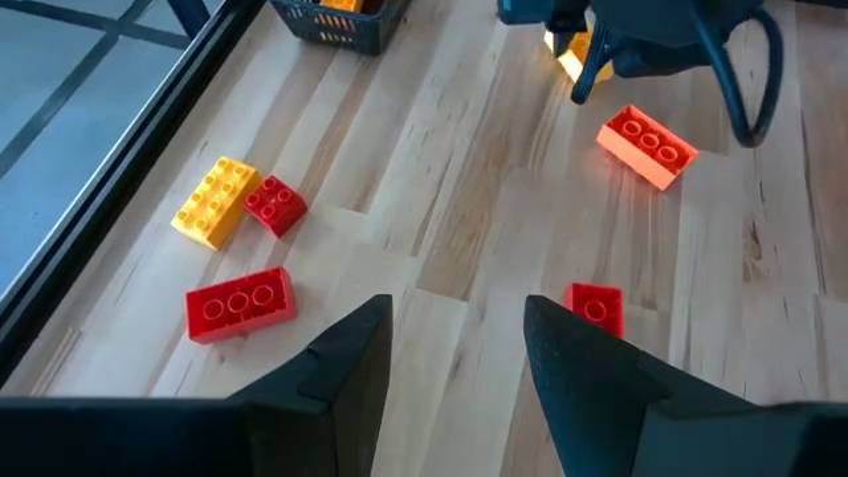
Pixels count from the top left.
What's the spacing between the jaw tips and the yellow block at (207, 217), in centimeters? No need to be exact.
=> 26 cm.
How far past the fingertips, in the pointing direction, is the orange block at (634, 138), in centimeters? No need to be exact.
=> 24 cm.
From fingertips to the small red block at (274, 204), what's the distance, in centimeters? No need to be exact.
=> 24 cm.
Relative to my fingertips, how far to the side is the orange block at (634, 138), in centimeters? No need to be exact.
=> 15 cm right.
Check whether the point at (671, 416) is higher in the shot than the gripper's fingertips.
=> No.
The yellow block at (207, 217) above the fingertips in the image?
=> Yes.
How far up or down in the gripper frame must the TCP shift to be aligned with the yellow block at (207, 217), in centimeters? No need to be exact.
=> 3 cm down.
